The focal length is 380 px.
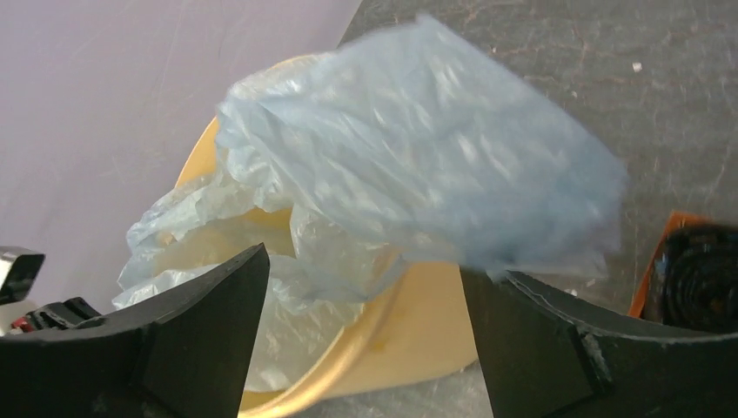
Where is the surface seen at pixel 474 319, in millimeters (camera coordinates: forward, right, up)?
(131, 38, -38)

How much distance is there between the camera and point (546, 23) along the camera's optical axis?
0.42 metres

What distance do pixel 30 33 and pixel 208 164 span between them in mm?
376

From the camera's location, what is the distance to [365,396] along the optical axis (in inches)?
16.84

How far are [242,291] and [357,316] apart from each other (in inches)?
2.83

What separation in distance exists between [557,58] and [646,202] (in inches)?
7.23

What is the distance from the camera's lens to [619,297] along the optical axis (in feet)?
1.02

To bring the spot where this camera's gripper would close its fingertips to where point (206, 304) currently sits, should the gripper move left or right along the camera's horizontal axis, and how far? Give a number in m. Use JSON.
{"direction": "left", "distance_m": 0.038}

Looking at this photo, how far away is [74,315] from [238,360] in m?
0.29

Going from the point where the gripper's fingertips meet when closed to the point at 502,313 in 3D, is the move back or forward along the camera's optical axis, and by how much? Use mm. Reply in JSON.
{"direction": "back", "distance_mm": 45}

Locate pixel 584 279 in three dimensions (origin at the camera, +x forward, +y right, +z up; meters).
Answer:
(0.330, 0.192, -0.061)

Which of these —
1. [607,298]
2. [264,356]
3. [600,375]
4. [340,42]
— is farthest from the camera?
[340,42]

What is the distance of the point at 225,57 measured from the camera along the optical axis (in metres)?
0.63

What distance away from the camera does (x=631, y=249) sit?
12.38 inches

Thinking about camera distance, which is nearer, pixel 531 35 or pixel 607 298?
pixel 607 298

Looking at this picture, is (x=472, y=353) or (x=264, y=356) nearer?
(x=264, y=356)

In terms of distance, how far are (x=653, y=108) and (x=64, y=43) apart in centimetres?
69.2

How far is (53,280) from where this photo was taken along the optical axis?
1.959 feet

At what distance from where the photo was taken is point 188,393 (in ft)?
0.27

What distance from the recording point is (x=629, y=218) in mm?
322

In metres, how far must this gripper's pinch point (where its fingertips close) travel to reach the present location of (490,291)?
0.05

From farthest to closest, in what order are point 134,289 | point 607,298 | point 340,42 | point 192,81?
point 340,42
point 192,81
point 607,298
point 134,289

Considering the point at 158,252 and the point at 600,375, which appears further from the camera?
the point at 158,252

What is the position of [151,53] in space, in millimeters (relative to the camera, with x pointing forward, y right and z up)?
(561, -324, 236)

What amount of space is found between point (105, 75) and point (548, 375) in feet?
2.16

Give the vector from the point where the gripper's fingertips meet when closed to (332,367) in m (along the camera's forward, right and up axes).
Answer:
(0.027, -0.015, -0.057)

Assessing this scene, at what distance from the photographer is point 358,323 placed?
0.17 metres
